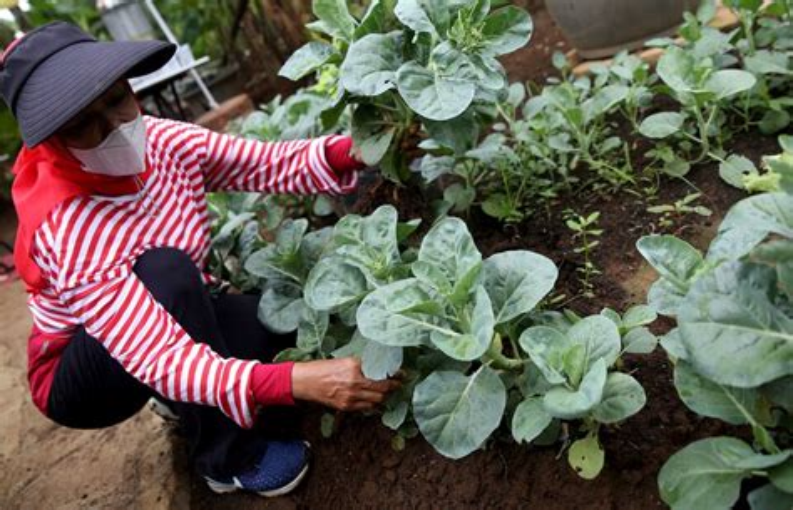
### The sneaker at (270, 470): how wide in m? Just the number.
0.10

### What's the spatial distance between the sneaker at (270, 470) and the white face mask at (117, 151) in m? Just the number.
0.66

